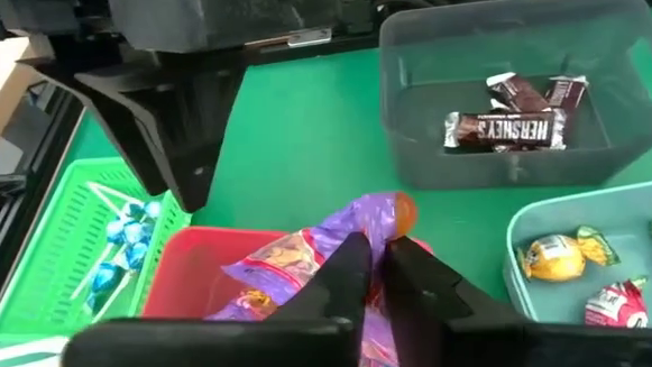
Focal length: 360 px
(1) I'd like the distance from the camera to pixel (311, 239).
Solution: 11.7 cm.
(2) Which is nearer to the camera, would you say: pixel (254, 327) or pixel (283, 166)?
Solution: Pixel (254, 327).
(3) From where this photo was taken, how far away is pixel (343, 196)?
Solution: 32.3 cm.
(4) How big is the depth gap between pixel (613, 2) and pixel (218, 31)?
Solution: 19.7 cm.
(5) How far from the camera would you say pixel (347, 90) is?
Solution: 38.7 cm.
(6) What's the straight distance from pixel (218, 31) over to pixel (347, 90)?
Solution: 31.7 cm.
